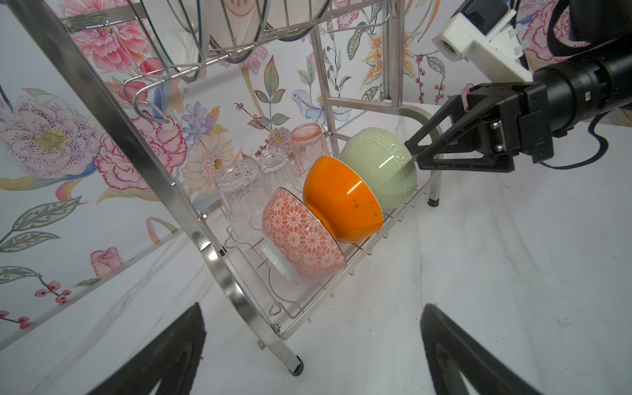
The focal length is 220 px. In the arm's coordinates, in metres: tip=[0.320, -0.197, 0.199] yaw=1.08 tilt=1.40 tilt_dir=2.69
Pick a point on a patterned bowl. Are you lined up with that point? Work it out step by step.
Patterned bowl: pixel (299, 247)
Spot straight below the gripper: below the picture
Offset right in the picture ≈ -0.026 m
Offset up in the picture ≈ 0.097 m
Picture right, in the arm's axes = (cos(yaw), sin(yaw)) = (cos(1.08), sin(1.08)) = (0.471, 0.882)
Picture up, in the arm's axes = (-sin(yaw), cos(yaw)) = (-0.882, 0.471)
Move = offset right * picture right + offset up * picture up = -0.026 * (0.471, 0.882) + 0.097 * (-0.882, 0.471) = (-0.098, 0.023) m
Target = tip + move = (0.320, -0.197) + (-0.098, 0.023) = (0.222, -0.174) m
Distance to move = sqrt((-0.098)^2 + 0.023^2) = 0.101 m
Lined up (within 0.02 m)? 0.101 >= 0.02, so no
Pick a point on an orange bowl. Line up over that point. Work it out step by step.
Orange bowl: pixel (339, 198)
Spot straight below the gripper: below the picture
Offset right in the picture ≈ 0.019 m
Offset up in the picture ≈ 0.145 m
Picture right, in the arm's axes = (cos(yaw), sin(yaw)) = (cos(1.08), sin(1.08)) = (0.471, 0.882)
Picture up, in the arm's axes = (-sin(yaw), cos(yaw)) = (-0.882, 0.471)
Move = offset right * picture right + offset up * picture up = 0.019 * (0.471, 0.882) + 0.145 * (-0.882, 0.471) = (-0.119, 0.085) m
Target = tip + move = (0.320, -0.197) + (-0.119, 0.085) = (0.201, -0.112) m
Distance to move = sqrt((-0.119)^2 + 0.085^2) = 0.146 m
Lined up to begin with (within 0.02 m)? 0.146 >= 0.02, so no
